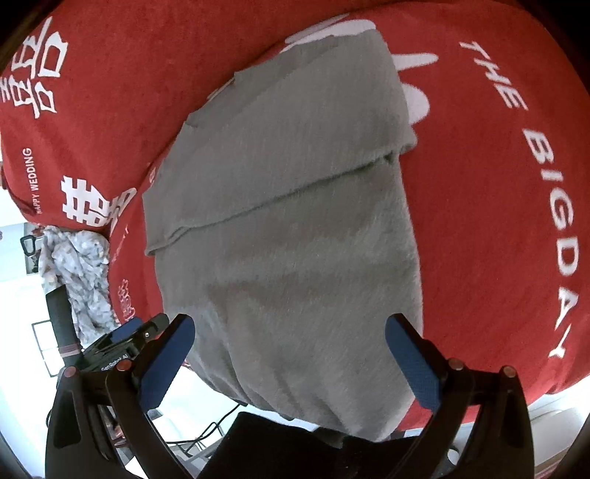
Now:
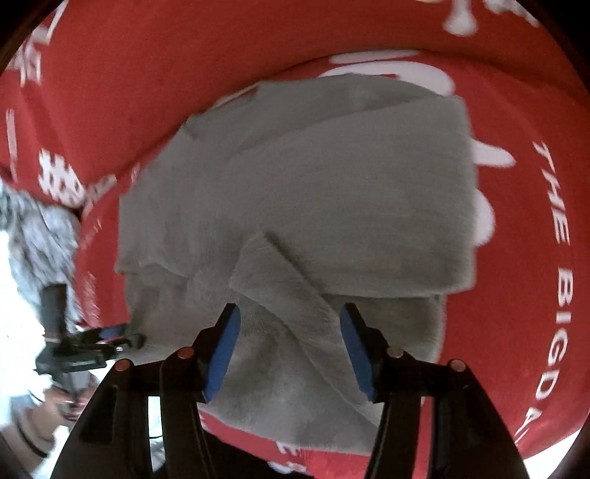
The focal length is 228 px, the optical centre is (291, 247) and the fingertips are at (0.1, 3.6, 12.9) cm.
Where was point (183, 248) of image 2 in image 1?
[198, 206]
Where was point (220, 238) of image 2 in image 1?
[223, 184]
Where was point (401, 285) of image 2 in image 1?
[353, 158]
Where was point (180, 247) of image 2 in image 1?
[195, 206]
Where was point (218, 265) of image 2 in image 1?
[223, 206]
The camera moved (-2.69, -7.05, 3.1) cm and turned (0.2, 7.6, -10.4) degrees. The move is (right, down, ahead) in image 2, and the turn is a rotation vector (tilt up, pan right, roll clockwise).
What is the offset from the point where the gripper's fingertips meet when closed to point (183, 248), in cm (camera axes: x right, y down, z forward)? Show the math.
In image 1: (198, 206)
Lens distortion: too large to triangulate
Estimated depth ≈ 21.1 cm
Right of the camera ≈ -10.8 cm
Down from the camera ≈ 0.2 cm
From the fingertips = (right, down, depth) − fingertips = (-10.8, 0.2, 21.1) − (0.1, 3.6, 12.9) = (-10.9, -3.4, 8.2) cm
Would the fingertips close on that exact spot? no
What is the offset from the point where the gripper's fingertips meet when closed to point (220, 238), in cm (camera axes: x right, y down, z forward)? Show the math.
In image 1: (223, 184)
Lens distortion: too large to triangulate
Estimated depth ≈ 18.2 cm
Right of the camera ≈ -5.9 cm
Down from the camera ≈ -0.7 cm
From the fingertips = (right, down, depth) − fingertips = (-5.9, -0.7, 18.2) − (0.1, 3.6, 12.9) = (-6.0, -4.3, 5.3) cm
Would the fingertips close on that exact spot? no
